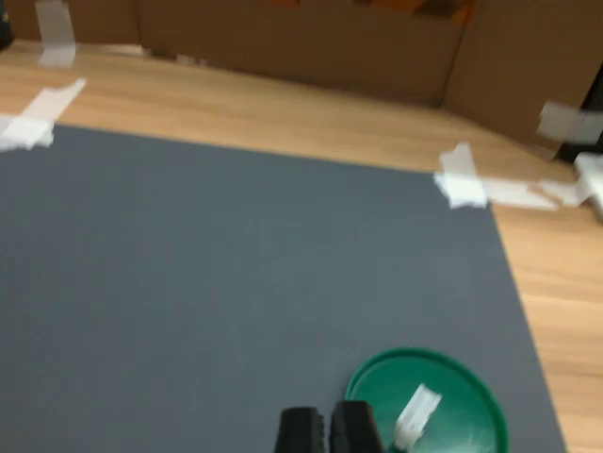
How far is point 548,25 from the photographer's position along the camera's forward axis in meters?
0.48

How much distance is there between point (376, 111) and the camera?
563mm

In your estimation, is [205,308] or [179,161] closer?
[205,308]

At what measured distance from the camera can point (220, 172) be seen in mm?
457

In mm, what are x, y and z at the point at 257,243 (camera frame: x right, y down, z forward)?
(-32, 11, 400)

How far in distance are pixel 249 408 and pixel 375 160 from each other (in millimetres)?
263

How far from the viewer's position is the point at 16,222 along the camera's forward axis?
389mm

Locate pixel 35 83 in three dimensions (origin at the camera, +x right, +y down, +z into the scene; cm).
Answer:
(-24.3, -13.1, 52.5)

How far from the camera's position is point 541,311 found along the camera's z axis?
38.6cm

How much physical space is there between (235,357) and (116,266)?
0.338 feet

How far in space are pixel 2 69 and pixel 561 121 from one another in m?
0.51

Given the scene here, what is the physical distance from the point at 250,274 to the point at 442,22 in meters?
0.31

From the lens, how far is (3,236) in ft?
1.24

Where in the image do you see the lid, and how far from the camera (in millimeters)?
[452, 377], 333 millimeters

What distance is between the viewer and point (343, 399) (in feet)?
1.04

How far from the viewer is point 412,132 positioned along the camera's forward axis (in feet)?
1.77

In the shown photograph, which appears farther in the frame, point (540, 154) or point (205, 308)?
point (540, 154)

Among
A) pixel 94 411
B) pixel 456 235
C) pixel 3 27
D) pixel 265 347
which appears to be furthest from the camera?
pixel 3 27
